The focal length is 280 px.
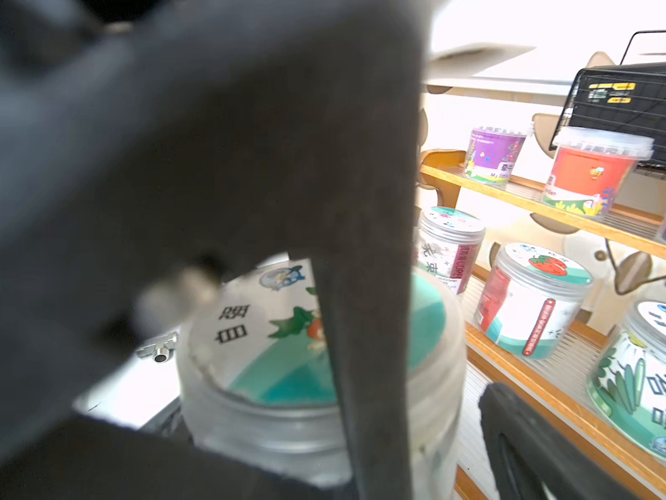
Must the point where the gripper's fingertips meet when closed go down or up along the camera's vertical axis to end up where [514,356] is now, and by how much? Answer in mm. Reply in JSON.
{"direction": "down", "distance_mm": 52}

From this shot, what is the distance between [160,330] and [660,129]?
0.449 m

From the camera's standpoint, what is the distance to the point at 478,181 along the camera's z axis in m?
0.320

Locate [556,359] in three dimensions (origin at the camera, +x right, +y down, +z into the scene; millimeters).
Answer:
(237, 108, 290)

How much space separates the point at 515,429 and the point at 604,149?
26.1cm

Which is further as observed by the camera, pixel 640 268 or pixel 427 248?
pixel 640 268

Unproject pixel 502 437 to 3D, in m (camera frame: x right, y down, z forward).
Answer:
(0.051, 0.053, 0.084)

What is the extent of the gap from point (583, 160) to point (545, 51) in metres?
0.344

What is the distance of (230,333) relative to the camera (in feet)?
0.229

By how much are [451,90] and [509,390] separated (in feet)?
2.171

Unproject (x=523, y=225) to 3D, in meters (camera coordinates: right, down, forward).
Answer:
(0.385, -0.046, 0.551)

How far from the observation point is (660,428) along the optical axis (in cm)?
20.2

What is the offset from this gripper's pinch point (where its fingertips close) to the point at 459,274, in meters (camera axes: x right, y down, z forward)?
(0.158, -0.020, 0.255)

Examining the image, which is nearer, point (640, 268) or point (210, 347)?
point (210, 347)

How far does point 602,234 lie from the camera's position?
222mm

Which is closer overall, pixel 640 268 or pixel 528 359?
pixel 528 359

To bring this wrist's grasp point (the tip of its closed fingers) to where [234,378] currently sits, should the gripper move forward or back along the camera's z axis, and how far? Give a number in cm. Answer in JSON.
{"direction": "back", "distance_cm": 3.9}

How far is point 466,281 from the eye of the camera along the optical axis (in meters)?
0.367

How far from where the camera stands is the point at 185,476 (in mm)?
37

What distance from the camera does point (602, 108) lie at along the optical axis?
305 millimetres

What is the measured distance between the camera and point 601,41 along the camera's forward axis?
0.395m

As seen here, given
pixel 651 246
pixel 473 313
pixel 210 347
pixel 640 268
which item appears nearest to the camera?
pixel 210 347

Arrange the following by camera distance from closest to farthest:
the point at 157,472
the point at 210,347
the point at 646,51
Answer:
the point at 157,472
the point at 210,347
the point at 646,51

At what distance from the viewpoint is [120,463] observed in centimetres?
3.4

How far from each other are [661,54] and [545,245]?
0.957ft

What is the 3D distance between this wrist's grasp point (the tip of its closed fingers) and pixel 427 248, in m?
0.287
